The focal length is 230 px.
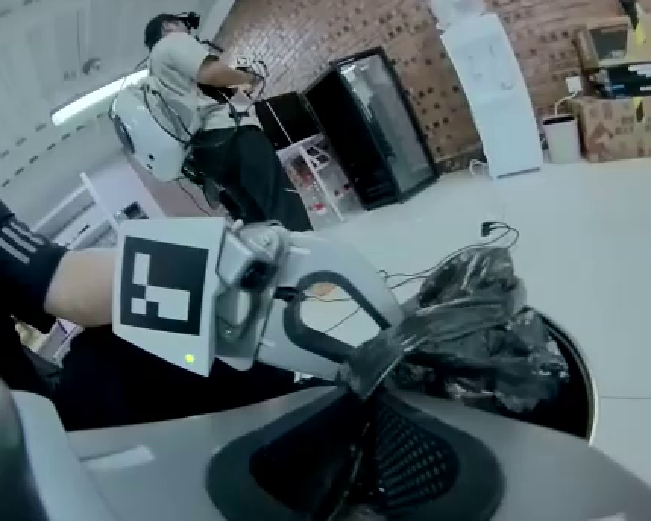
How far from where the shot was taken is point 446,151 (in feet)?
4.956

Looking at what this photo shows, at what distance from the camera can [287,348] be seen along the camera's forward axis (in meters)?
0.158

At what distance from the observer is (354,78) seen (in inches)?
50.49

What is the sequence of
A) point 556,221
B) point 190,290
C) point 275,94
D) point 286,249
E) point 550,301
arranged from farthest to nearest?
point 275,94 → point 556,221 → point 550,301 → point 286,249 → point 190,290

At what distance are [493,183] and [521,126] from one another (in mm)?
344

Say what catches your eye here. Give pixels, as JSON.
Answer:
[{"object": "bag", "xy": [474, 331]}]

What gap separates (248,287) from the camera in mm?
144

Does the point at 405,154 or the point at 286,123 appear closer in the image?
the point at 405,154

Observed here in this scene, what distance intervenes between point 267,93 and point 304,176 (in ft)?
3.444

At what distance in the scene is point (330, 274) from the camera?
0.157 metres

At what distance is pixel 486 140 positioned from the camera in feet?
3.259

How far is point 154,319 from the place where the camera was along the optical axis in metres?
0.122

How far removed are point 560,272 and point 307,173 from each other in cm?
187.3

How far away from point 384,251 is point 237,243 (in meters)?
1.063

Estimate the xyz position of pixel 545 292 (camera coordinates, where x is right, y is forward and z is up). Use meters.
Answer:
(0.576, 0.435, -0.077)

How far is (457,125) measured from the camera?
135.4 centimetres

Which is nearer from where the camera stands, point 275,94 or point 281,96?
point 281,96

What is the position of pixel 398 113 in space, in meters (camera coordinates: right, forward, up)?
(0.481, 1.422, 1.052)
